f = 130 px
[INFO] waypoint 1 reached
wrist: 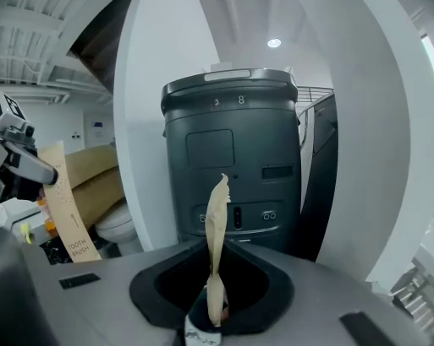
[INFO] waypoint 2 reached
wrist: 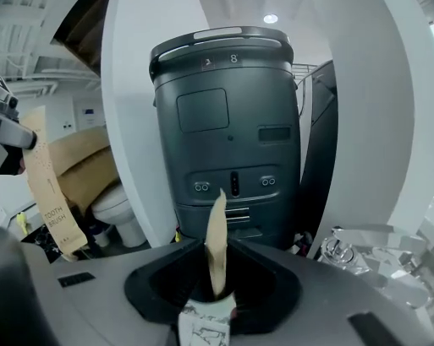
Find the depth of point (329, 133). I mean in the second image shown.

approx. 47.0 cm

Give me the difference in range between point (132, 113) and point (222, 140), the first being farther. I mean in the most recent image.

approx. 9.8 cm

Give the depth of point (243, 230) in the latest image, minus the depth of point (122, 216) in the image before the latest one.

-17.9 cm

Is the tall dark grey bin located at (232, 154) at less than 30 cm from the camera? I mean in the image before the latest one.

no

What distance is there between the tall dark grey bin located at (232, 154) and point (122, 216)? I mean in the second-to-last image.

approx. 79.9 cm

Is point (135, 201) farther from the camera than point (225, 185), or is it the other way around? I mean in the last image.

point (135, 201)

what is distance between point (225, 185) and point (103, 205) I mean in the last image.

approx. 76.6 cm

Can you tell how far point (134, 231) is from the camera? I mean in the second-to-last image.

approx. 74.6 cm

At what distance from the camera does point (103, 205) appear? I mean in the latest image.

approx. 62.2 cm

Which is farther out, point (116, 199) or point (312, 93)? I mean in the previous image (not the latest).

point (312, 93)

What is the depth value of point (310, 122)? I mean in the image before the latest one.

approx. 64.1 cm

